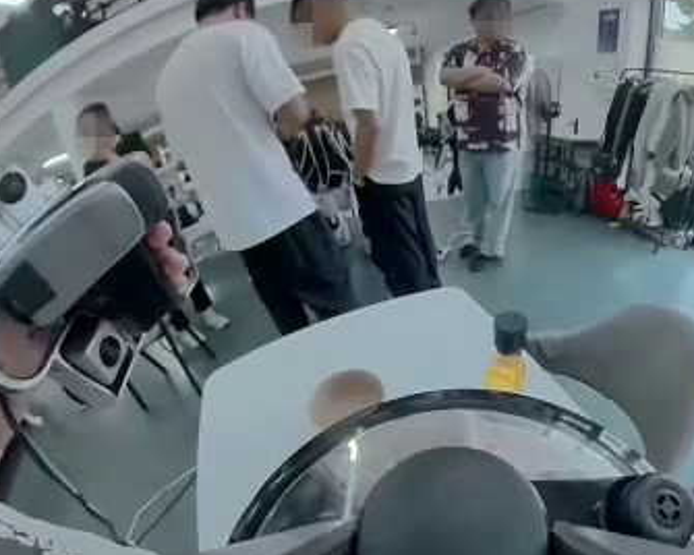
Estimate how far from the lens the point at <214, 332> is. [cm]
257.4 cm

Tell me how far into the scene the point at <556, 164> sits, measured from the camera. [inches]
133.9 in

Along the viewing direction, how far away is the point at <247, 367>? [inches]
27.7 in

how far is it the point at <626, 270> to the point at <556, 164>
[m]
2.018 m

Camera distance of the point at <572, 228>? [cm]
271.7 cm

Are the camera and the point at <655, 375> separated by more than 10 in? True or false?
true

